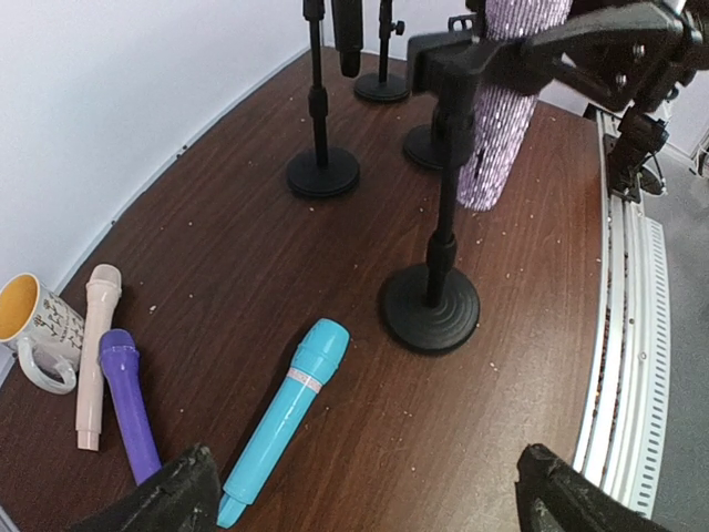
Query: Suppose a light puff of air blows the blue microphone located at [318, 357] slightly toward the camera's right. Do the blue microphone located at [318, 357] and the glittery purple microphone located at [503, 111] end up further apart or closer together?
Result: Closer together.
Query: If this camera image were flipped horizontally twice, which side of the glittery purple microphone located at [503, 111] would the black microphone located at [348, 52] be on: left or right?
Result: Left.
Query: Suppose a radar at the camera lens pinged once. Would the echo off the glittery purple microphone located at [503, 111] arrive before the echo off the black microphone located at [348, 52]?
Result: Yes.
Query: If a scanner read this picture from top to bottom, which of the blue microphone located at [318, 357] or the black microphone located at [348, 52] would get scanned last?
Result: The blue microphone.
